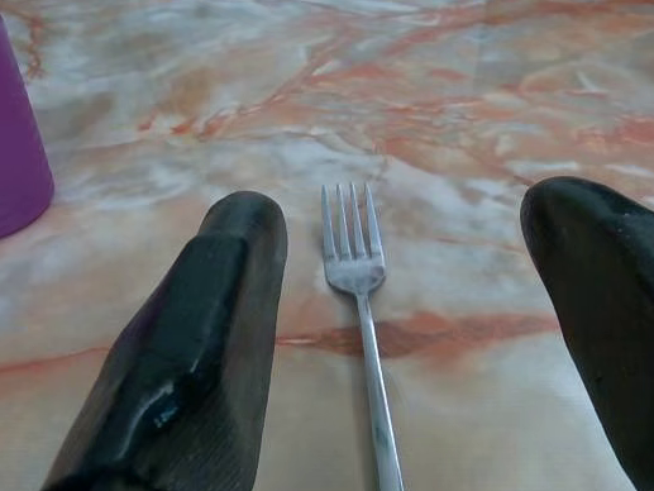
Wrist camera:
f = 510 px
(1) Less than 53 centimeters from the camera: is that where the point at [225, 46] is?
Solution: yes
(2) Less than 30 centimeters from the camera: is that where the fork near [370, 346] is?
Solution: yes
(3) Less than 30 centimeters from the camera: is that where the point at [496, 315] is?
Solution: yes
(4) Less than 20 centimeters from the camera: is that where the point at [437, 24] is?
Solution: no
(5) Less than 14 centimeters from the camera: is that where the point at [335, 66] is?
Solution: no
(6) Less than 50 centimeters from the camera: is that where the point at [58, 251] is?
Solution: yes
